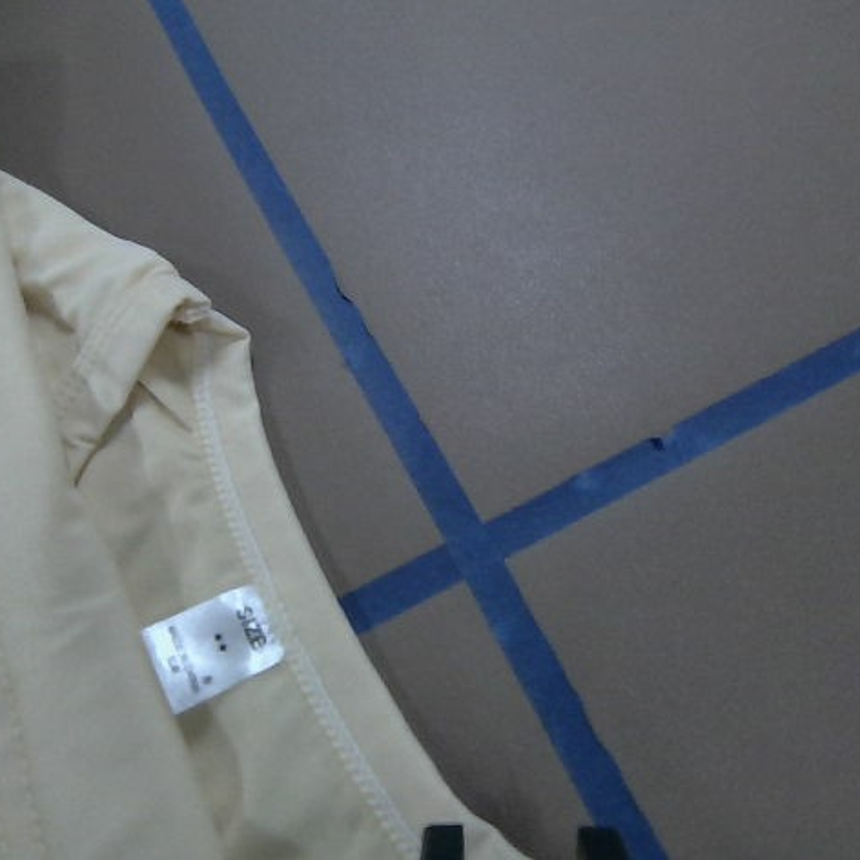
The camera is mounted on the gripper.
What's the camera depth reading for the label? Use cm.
Roughly 19.0 cm

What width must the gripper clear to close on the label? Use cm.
Roughly 2.7 cm

